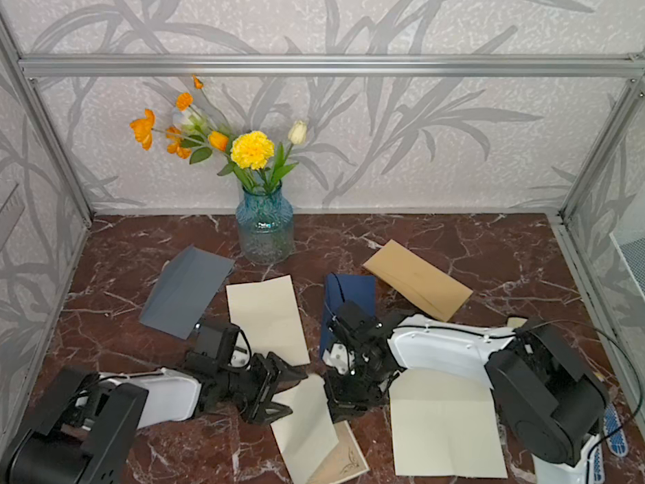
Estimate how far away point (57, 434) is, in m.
0.495
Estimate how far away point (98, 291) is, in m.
1.090
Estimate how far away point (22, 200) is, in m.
1.022
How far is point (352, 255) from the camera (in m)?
1.150
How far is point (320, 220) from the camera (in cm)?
122.9
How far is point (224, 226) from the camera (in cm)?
121.4
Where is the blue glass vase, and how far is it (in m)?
(264, 221), 1.050 m
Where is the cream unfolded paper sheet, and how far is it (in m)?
(449, 435), 0.889 m
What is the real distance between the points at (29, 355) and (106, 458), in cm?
69.1
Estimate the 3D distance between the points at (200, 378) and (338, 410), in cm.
24.6
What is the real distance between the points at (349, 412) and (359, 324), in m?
0.156
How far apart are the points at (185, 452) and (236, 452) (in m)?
0.088
